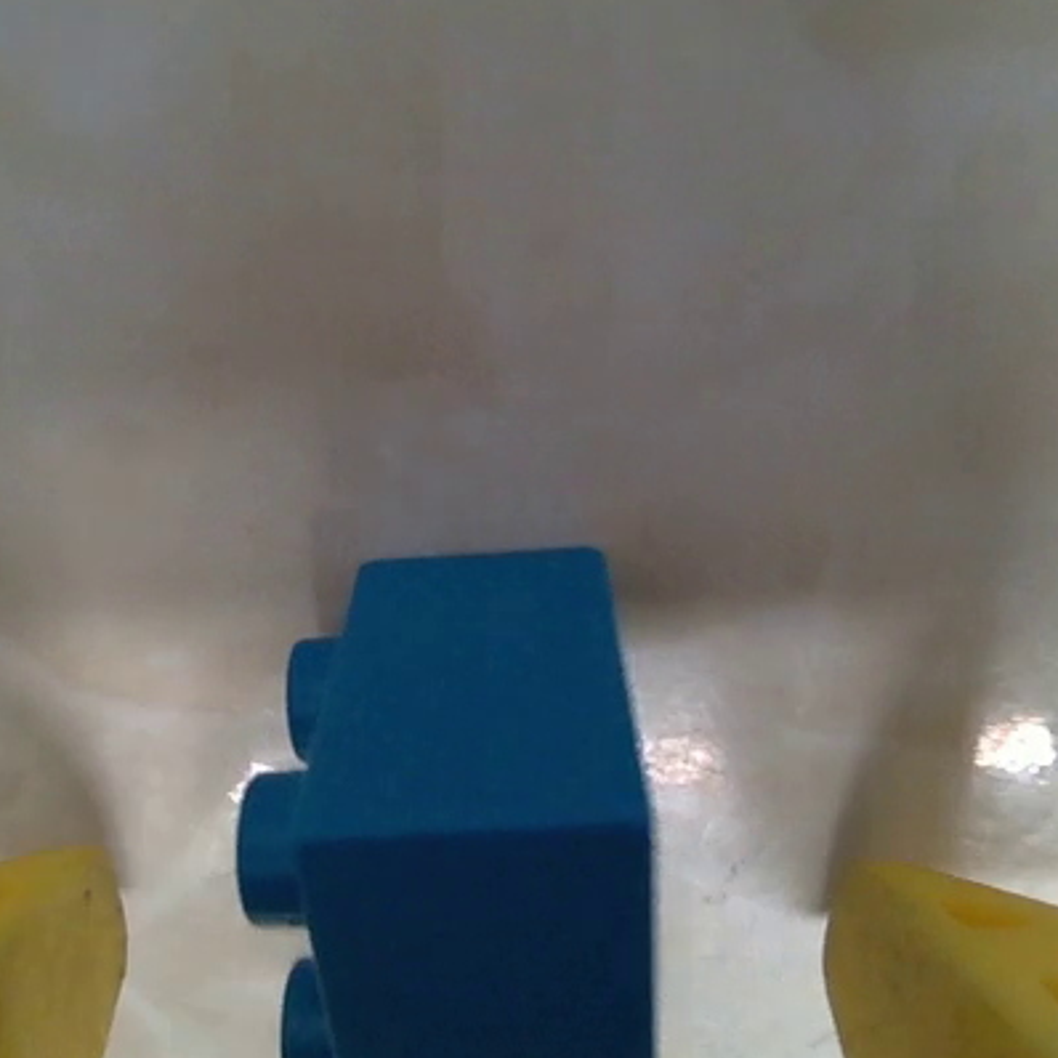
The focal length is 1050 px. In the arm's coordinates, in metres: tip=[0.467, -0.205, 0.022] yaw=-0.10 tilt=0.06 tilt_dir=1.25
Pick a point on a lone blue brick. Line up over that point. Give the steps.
Lone blue brick: at (474, 862)
Where the gripper would land: (477, 884)
Error right in the picture ≈ -0.001 m
Error up in the picture ≈ 0.029 m
Picture right, in the arm's axes = (cos(yaw), sin(yaw)) = (cos(-0.10), sin(-0.10)) = (0.995, -0.100)
Picture up, in the arm's axes = (-sin(yaw), cos(yaw)) = (0.100, 0.995)
Move = error right × picture right + error up × picture up = -0.001 × (0.995, -0.100) + 0.029 × (0.100, 0.995) = (0.002, 0.029) m
Target = tip + move = (0.467, -0.205) + (0.002, 0.029) = (0.469, -0.176) m
Length of the move = √(0.002² + 0.029²) = 0.029 m
Lined up to begin with (within 0.02 m)? 0.029 ≥ 0.02, so no
